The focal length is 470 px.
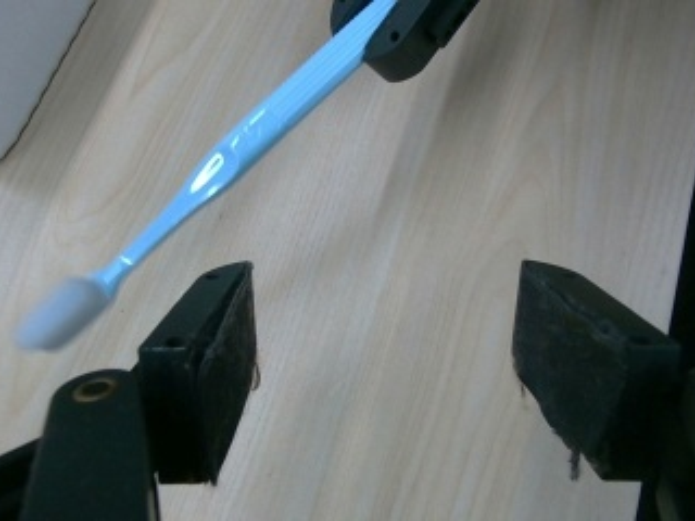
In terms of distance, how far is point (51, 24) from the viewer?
0.231m

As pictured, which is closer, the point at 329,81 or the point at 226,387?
the point at 226,387

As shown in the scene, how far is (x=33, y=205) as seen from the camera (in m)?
0.226

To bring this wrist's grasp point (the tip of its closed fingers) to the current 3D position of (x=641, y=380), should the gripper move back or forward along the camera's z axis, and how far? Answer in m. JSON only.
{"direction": "back", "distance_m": 0.047}

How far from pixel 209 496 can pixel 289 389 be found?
0.050 m

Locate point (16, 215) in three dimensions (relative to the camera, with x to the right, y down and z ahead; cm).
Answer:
(-15.9, -2.1, 22.6)

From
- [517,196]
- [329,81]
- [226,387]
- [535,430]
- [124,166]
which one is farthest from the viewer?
[124,166]

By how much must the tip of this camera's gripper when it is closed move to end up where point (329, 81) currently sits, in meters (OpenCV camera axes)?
(-0.016, -0.064, 0.035)

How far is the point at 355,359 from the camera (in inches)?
7.50

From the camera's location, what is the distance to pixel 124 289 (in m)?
0.209

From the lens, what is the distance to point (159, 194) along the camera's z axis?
0.723 ft

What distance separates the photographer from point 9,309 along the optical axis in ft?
0.700

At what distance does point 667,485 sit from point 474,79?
19.3cm

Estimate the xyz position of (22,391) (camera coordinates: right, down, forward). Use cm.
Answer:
(-14.0, 5.7, 20.2)

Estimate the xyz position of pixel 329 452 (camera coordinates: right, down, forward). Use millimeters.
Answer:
(-7, 74, 182)

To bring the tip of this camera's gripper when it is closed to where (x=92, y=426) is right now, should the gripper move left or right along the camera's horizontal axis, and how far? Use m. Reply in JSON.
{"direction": "left", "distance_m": 0.042}

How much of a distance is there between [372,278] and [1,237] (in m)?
0.178

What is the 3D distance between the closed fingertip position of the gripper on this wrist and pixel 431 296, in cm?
8.4

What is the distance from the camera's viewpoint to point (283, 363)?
193mm

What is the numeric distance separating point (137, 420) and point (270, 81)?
0.201m

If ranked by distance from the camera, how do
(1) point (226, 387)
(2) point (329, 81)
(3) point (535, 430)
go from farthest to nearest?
1. (3) point (535, 430)
2. (2) point (329, 81)
3. (1) point (226, 387)

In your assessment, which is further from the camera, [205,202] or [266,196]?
[266,196]

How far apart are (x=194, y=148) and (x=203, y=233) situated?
0.143ft

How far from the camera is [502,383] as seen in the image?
182 millimetres

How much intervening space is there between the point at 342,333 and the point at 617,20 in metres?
0.193

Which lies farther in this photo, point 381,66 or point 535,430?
point 535,430

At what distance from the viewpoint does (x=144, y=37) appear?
0.245m
